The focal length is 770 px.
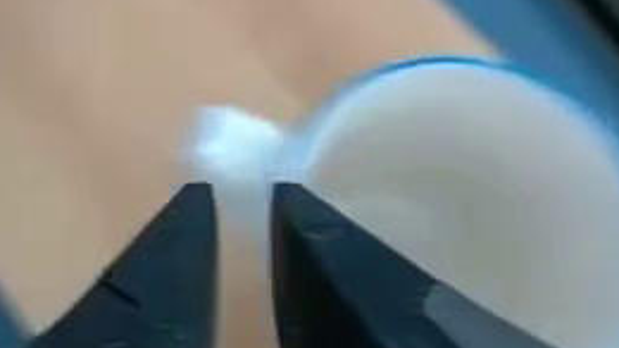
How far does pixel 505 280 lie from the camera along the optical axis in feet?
0.647

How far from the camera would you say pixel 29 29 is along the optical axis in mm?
289

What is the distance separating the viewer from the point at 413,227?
200 mm

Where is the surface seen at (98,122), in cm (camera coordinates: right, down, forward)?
(-7.9, -1.9, 28.3)

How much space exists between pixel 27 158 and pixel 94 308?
0.225 meters

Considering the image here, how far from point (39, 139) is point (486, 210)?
165 millimetres

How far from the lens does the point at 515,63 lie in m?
0.348

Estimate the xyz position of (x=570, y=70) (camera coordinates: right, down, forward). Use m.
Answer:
(0.109, -0.045, 0.350)

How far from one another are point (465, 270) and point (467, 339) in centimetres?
13.3

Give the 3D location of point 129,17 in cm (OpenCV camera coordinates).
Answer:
(-7.0, -6.1, 29.4)

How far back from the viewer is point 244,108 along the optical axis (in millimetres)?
290

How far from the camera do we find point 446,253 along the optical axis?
0.201 meters

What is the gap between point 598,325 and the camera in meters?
0.186

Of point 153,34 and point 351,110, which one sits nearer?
point 351,110

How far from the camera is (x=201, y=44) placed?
294 mm

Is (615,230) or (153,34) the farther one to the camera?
(153,34)

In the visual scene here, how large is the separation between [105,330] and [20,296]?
21.8 cm

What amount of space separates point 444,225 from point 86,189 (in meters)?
0.137

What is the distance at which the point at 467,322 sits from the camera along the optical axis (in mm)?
74

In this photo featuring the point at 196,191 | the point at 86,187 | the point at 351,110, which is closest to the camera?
the point at 196,191

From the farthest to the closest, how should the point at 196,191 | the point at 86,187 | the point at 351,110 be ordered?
the point at 86,187
the point at 351,110
the point at 196,191

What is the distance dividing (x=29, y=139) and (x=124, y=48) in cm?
5.0
